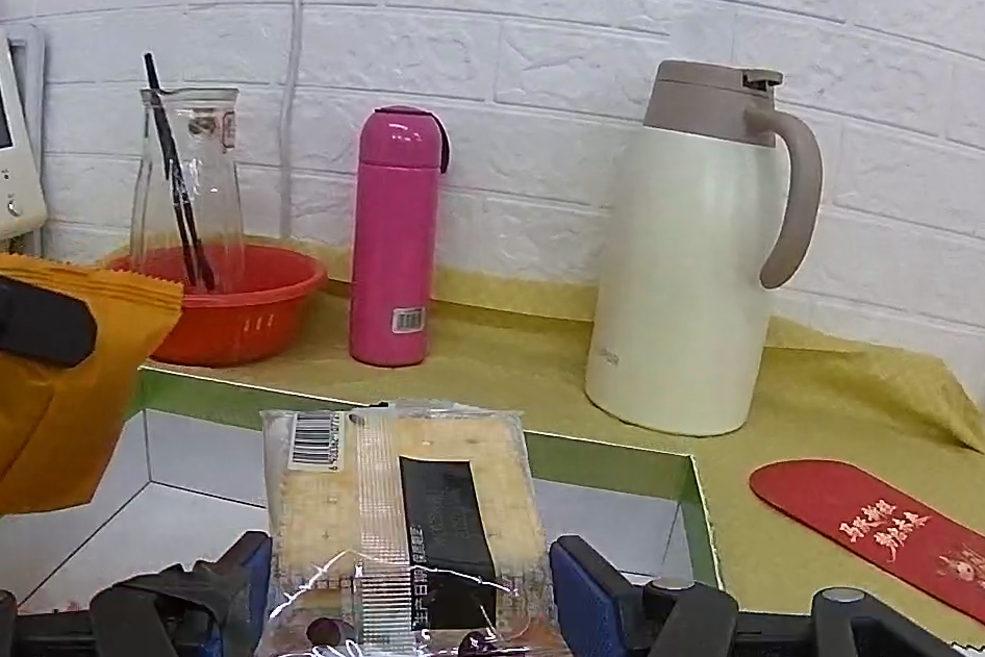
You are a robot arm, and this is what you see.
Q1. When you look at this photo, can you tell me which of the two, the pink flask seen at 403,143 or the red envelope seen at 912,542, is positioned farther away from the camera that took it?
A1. pink flask

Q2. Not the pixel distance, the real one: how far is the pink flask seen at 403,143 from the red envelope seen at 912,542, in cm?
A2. 44.9

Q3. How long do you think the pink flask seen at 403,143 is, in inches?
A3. 7.9

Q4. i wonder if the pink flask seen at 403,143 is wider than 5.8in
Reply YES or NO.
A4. NO

